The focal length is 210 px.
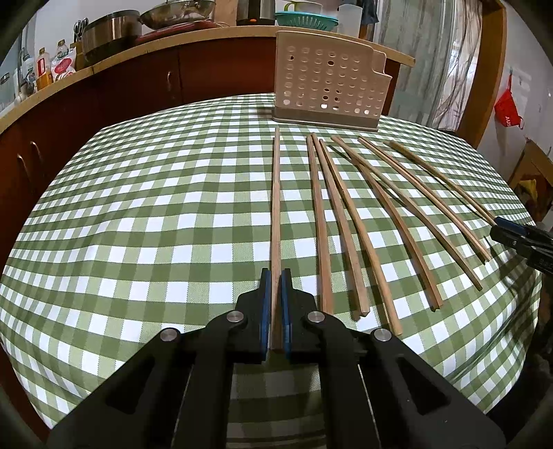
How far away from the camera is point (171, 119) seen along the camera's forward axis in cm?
31.7

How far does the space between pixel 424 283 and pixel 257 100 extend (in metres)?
0.434

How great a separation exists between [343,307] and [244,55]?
2.206 feet

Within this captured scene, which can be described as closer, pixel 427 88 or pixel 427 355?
pixel 427 355

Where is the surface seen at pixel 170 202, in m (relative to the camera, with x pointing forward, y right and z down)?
(0.170, -0.093, -0.018)

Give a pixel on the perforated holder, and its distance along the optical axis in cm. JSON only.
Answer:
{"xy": [328, 92], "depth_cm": 26.3}

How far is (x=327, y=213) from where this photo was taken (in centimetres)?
17.2

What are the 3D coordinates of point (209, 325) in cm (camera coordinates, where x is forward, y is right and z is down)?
(6.8, -2.4, 3.7)

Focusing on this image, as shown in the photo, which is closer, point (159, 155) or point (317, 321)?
point (317, 321)

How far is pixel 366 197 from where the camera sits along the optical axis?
19.2 cm

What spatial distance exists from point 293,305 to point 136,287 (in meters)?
0.107

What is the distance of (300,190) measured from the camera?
191 mm

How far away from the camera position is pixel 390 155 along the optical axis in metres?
0.250

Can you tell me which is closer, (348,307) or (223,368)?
(223,368)

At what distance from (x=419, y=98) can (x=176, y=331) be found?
1946mm

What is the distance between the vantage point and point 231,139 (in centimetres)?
25.6

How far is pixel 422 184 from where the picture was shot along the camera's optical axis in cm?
21.3

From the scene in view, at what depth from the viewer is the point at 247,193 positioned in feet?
0.603

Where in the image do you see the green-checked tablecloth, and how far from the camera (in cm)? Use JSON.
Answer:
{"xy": [145, 214], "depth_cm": 15.9}
